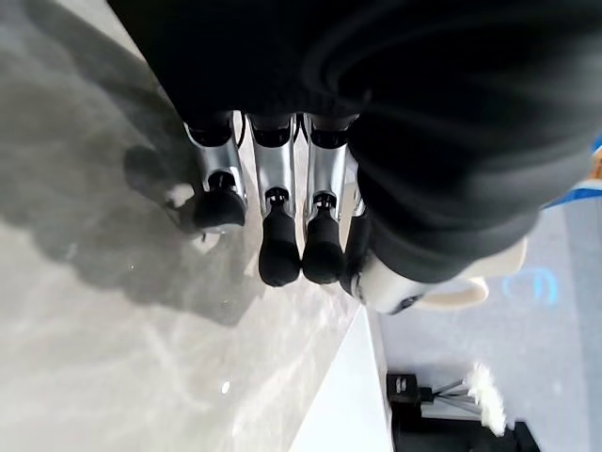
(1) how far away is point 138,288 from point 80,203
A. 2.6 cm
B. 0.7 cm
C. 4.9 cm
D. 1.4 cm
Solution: A.
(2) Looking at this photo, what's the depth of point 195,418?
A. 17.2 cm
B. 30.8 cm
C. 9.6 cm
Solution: C.
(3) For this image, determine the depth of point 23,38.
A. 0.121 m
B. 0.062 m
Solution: B.
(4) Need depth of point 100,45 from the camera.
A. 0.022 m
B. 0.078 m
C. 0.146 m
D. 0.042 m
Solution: B.
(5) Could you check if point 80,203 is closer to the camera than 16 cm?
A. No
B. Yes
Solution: B.
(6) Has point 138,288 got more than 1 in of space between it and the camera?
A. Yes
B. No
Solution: A.
